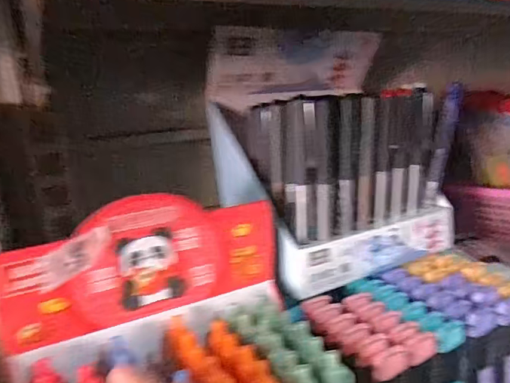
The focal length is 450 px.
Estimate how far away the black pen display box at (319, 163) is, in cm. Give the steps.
Endpoints: (302, 30), (302, 300)
Physical span ≈ 22.9 cm
Apparent span = 300 - 30 = 270 px
Depth = focal length · physical span / apparent span = 450 · 22.9 / 270 = 38.2 cm
